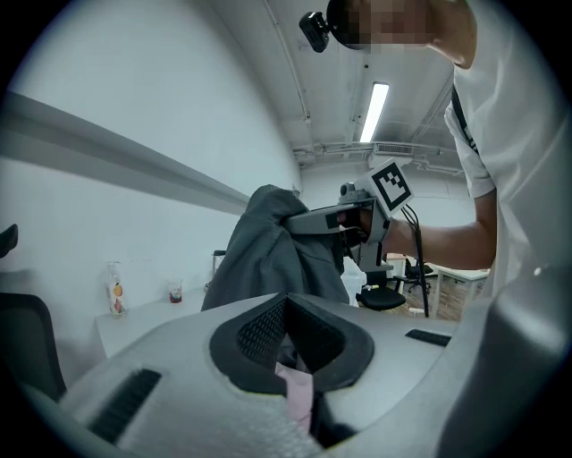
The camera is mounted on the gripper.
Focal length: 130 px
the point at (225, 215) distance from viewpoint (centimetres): 112.2
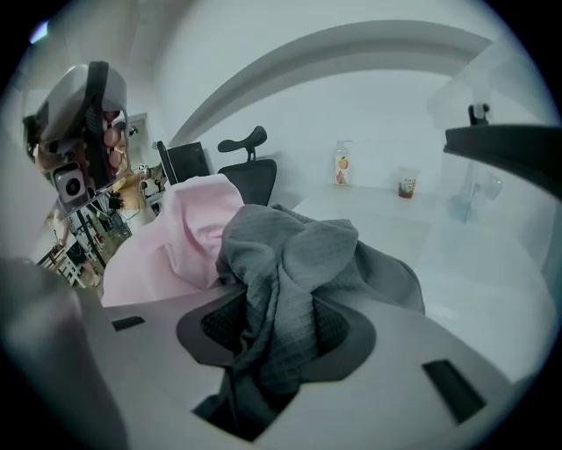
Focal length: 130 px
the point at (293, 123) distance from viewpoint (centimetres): 65.8
